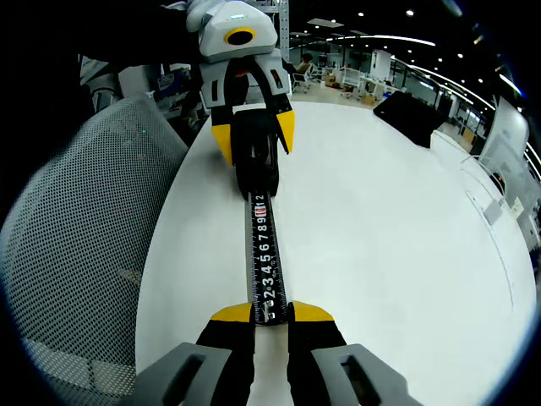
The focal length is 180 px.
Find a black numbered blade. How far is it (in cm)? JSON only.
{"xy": [267, 279], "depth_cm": 12.7}
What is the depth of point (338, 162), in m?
0.23
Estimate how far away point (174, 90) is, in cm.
159.8
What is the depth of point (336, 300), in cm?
12.2
